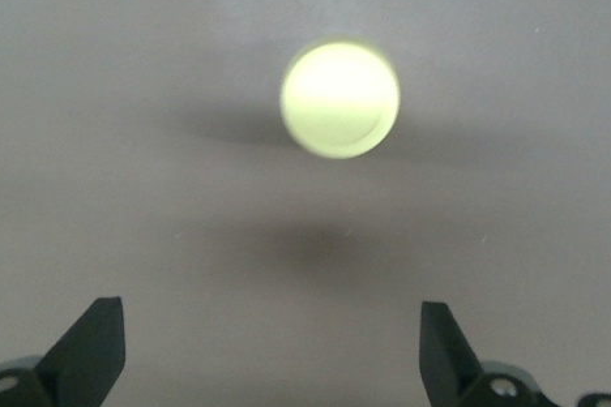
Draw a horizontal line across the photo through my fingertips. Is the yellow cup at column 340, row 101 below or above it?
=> In the photo, the yellow cup at column 340, row 101 is above the fingertips.
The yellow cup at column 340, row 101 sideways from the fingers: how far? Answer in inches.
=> Right by 1 inch.
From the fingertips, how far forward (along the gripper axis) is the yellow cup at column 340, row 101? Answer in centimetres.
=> About 9 centimetres.
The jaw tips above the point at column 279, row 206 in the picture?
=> No.
